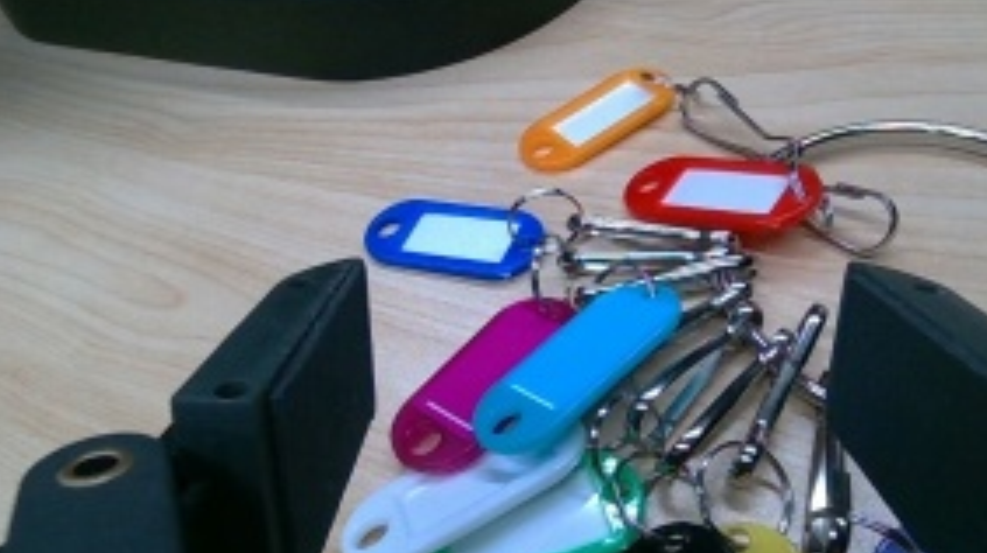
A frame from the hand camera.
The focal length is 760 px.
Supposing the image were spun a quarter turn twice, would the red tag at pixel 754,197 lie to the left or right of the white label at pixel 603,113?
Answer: left
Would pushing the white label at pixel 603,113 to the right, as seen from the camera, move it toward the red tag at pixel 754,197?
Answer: yes
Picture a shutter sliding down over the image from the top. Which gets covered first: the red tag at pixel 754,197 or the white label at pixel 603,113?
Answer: the white label
